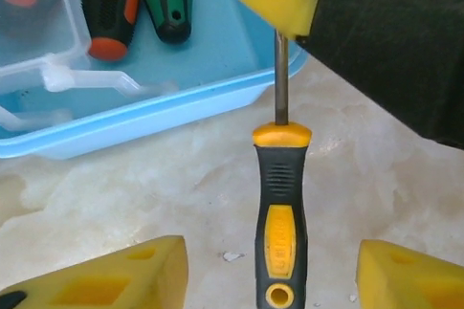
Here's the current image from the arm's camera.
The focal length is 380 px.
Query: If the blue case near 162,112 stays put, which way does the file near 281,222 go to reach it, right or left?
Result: left
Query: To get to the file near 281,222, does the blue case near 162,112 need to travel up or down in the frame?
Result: down
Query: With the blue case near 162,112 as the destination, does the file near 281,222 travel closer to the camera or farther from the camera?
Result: farther
